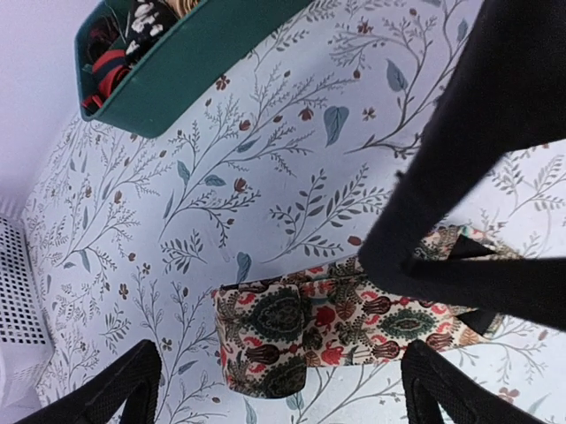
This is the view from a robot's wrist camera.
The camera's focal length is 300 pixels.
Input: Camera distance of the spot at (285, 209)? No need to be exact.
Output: approx. 22 centimeters
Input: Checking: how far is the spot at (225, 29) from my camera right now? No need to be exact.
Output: approx. 23 centimeters
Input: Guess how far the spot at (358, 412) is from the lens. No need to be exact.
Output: approx. 17 centimeters
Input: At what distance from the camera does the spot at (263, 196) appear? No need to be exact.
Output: approx. 23 centimeters
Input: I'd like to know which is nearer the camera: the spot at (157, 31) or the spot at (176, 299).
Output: the spot at (157, 31)
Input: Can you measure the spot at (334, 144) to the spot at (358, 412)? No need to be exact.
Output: approx. 19 centimeters
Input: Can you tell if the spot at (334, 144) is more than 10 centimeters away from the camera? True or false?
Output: true
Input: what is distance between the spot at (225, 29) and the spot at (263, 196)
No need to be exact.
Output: approx. 15 centimeters
